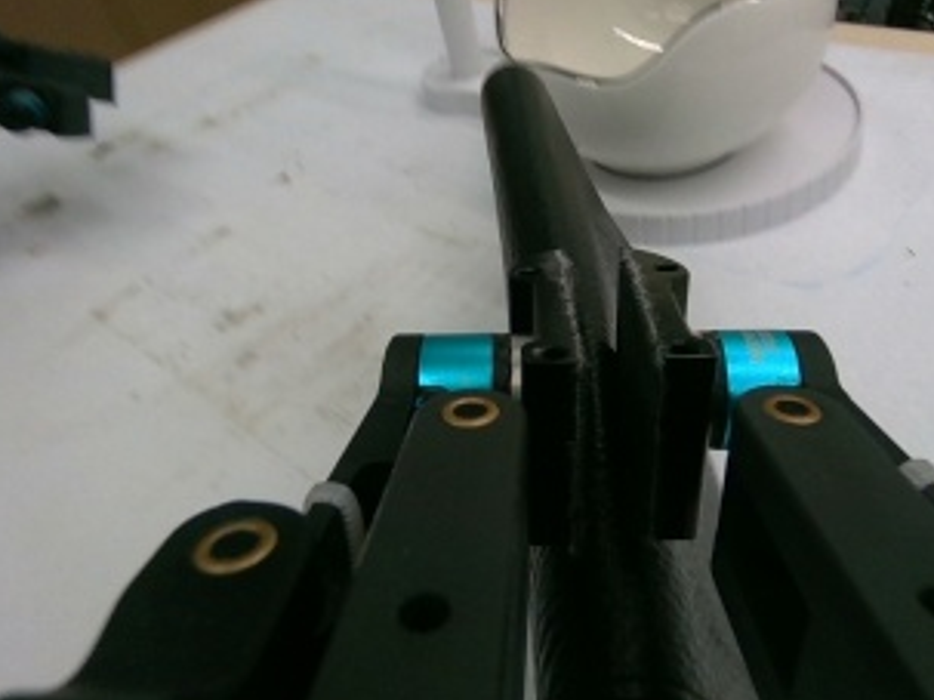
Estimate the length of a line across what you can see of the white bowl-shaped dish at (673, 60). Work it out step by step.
True size: about 10.4 cm
Edge pixels: (544, 75), (815, 75)
Size in pixels = 815 - 544 = 271 px
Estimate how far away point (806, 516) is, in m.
0.06
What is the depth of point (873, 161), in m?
0.30
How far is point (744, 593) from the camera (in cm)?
7.5
